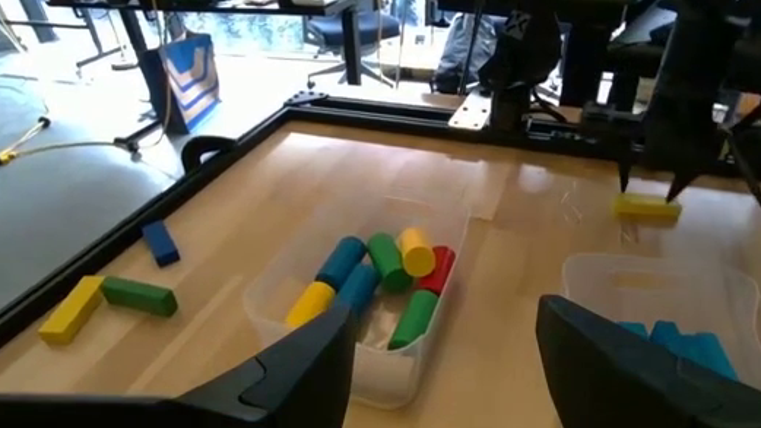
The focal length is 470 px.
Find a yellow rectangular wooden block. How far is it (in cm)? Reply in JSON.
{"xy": [633, 203], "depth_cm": 55.8}
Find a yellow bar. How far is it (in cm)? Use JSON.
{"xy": [418, 256], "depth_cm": 42.8}
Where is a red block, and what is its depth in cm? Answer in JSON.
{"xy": [431, 284], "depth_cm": 42.8}
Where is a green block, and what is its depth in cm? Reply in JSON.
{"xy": [148, 298], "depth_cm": 44.6}
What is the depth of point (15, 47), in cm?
378.5
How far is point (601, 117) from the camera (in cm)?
51.1
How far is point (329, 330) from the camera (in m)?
0.08
